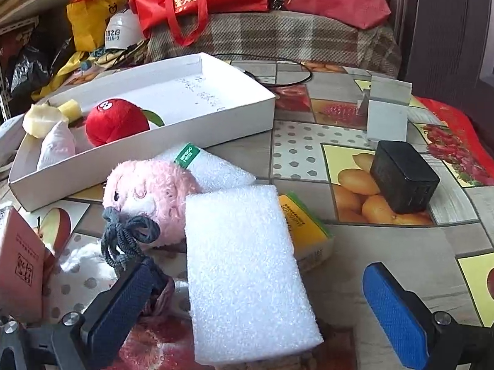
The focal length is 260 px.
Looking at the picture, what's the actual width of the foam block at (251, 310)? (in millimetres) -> 47 millimetres
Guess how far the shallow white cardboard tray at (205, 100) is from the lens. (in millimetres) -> 335 millimetres
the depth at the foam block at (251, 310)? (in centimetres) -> 9.3 centimetres
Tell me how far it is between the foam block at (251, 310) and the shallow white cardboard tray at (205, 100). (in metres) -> 0.304 metres
